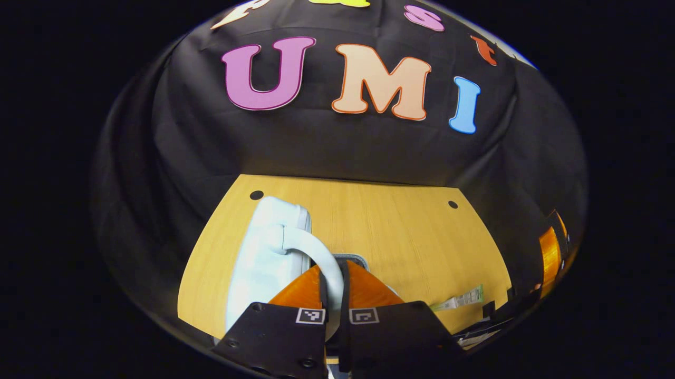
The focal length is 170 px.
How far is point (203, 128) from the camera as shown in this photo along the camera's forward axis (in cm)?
44.7

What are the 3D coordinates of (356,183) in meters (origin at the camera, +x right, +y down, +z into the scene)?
(0.082, -0.047, 0.699)

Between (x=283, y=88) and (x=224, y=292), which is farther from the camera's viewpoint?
(x=283, y=88)

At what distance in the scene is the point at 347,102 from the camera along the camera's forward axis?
1.501 ft

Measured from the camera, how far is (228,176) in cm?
64.7

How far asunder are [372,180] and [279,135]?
432mm

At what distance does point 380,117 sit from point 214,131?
0.609 meters

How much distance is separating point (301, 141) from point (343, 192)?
0.876 ft

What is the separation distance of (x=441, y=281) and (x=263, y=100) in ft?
2.746

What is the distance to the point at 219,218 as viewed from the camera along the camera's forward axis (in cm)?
47.6

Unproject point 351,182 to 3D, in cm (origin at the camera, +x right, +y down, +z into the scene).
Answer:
(6.1, -5.2, 70.2)

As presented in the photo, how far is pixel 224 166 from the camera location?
1.975 feet

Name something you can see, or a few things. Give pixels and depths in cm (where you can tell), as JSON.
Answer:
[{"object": "table", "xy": [401, 237], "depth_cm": 50.1}, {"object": "skin care tube", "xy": [457, 301]}, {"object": "pale blue suitcase", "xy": [266, 247], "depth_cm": 13.8}]

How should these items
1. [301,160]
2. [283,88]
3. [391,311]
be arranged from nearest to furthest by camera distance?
1. [391,311]
2. [283,88]
3. [301,160]

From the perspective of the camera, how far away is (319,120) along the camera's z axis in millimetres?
502

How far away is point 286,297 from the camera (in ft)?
0.263

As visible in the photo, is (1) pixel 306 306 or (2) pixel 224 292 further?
(2) pixel 224 292

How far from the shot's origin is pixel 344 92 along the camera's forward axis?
1.414ft
